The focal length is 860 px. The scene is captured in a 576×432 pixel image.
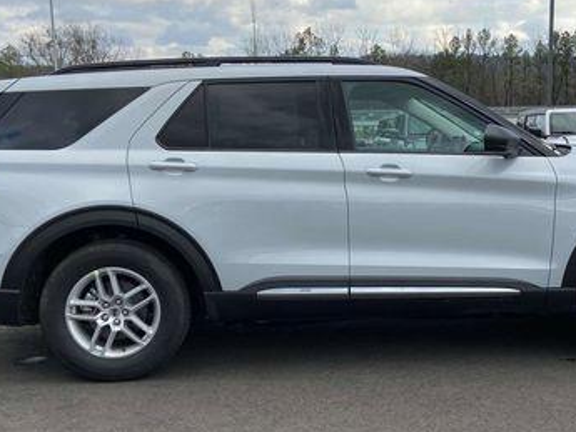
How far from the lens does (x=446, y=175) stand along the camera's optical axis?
16.3ft

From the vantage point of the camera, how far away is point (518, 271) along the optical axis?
198 inches

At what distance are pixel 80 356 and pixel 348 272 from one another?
64.4 inches

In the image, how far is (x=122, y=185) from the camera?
198 inches

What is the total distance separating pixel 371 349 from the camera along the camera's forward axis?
5.72 m

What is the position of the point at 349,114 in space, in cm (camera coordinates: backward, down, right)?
(-513, -61, 37)

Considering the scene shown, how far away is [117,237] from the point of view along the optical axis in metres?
5.18

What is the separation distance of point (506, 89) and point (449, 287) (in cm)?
4975

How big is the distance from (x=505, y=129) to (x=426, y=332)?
178 cm

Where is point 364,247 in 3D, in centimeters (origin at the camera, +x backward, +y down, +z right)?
(-502, 19, 45)

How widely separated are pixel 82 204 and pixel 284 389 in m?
1.57

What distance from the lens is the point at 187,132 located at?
5.13 meters

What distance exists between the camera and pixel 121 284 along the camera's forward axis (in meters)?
5.16

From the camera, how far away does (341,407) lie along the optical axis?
4.61 metres

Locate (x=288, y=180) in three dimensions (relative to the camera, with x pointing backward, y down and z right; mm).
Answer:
(-4998, -203, 2)

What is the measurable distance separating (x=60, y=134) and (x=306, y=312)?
178cm

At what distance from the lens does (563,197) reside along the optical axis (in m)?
4.99

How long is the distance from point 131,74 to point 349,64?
1325 millimetres
